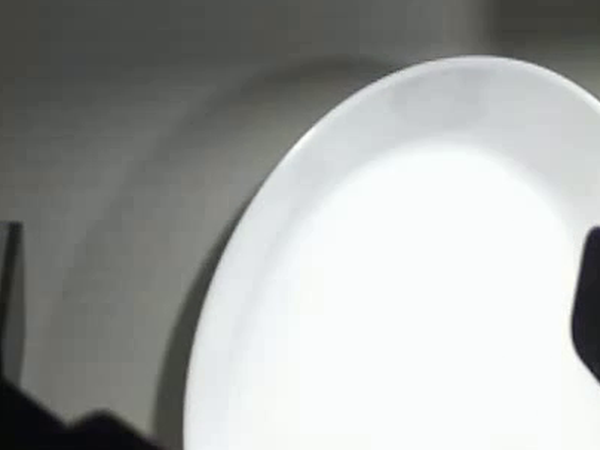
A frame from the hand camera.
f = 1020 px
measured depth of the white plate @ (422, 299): 13 in
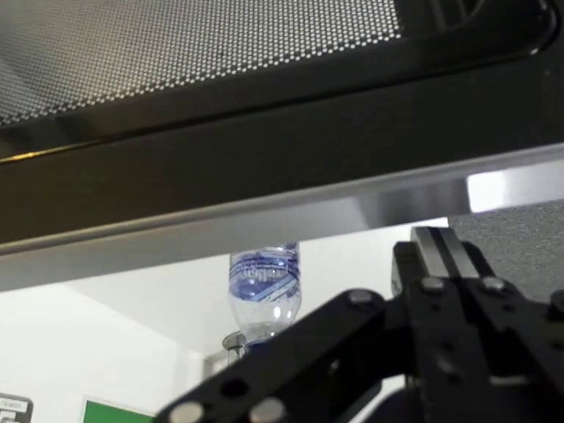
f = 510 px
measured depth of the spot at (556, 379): 3 in
